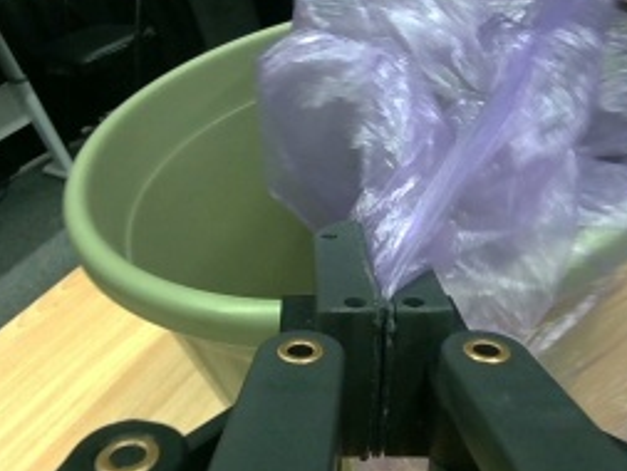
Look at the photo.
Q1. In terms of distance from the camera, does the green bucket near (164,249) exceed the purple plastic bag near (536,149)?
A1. Yes

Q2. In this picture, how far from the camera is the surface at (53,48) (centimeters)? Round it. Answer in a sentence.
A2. Looking through the camera, the surface at (53,48) is about 192 cm away.

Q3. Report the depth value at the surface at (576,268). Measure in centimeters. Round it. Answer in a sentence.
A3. The camera sees the surface at (576,268) at a depth of 11 cm.

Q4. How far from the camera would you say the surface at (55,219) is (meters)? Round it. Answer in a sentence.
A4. The estimated depth of the surface at (55,219) from the camera is 1.84 m.

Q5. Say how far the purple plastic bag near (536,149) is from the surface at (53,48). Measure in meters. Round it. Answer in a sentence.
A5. Measured in 3D, the distance from the purple plastic bag near (536,149) to the surface at (53,48) is 2.14 m.

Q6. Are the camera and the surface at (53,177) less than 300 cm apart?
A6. Yes

